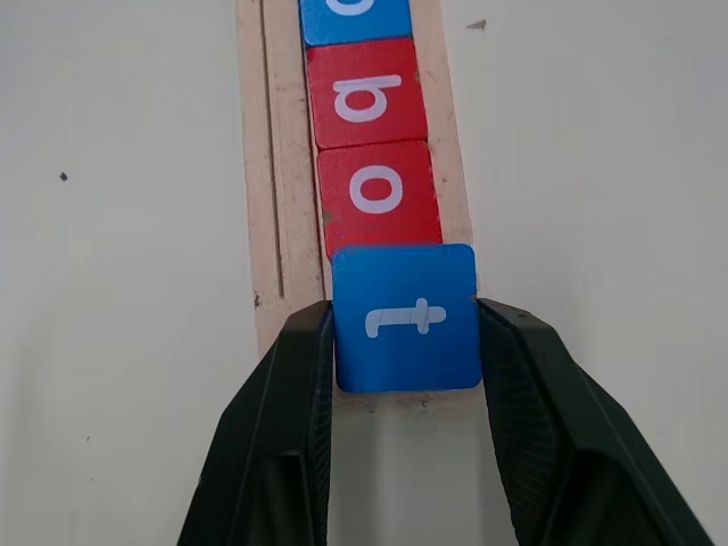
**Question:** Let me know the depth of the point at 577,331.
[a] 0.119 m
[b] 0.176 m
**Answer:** [a]

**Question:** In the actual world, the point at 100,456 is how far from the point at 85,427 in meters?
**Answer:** 0.009 m.

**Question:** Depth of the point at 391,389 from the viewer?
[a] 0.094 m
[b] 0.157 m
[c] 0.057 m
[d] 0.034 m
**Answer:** [a]

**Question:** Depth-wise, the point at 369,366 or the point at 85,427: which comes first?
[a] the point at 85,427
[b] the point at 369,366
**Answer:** [b]

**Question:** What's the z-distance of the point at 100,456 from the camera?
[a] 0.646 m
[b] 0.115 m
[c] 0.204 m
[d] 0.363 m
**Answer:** [b]

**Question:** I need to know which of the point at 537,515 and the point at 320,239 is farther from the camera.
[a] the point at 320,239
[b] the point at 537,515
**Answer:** [a]

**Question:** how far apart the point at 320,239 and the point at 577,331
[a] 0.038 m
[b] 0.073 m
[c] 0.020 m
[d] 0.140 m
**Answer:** [b]

